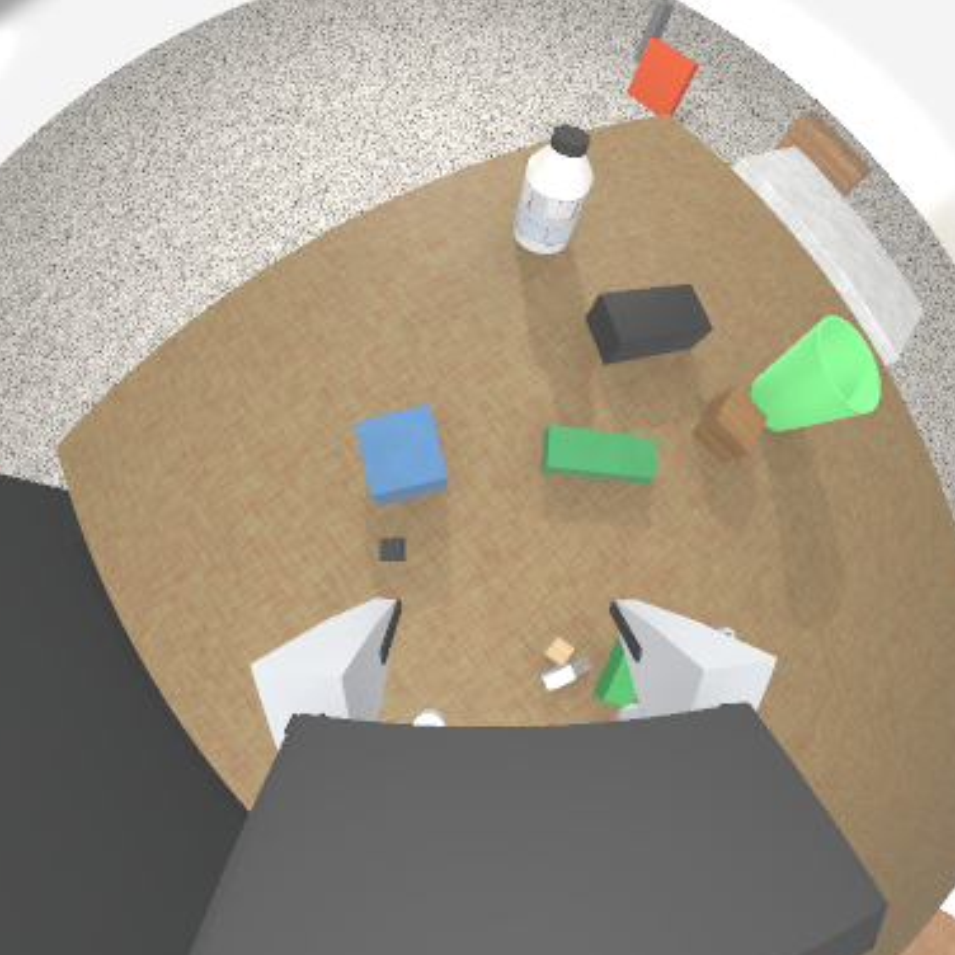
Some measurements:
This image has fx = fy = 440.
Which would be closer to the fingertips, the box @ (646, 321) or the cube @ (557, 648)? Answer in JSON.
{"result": "cube"}

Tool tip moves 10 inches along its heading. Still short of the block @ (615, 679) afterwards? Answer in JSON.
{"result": false}

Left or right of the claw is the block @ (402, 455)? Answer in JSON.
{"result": "left"}

